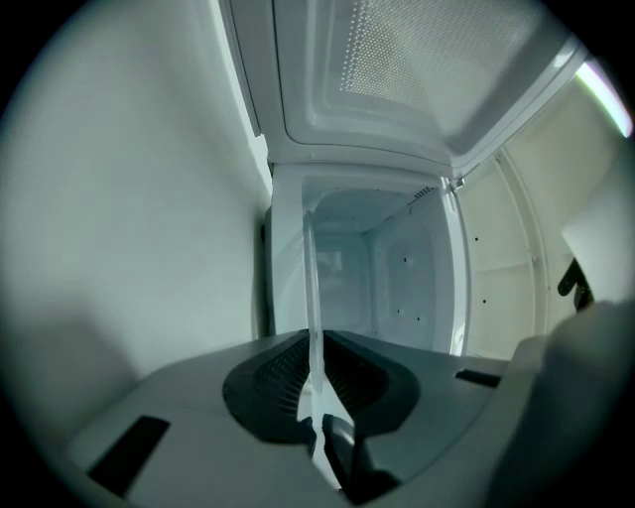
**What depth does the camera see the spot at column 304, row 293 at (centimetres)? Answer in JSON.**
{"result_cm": 12.5}

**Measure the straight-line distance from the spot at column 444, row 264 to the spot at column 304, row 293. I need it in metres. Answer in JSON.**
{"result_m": 0.179}

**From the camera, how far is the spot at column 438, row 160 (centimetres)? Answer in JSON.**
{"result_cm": 11.6}

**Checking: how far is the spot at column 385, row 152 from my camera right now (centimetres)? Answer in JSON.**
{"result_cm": 11.1}

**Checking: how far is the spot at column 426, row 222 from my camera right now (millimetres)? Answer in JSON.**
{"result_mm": 188}

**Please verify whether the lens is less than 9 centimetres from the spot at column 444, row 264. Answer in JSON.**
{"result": false}

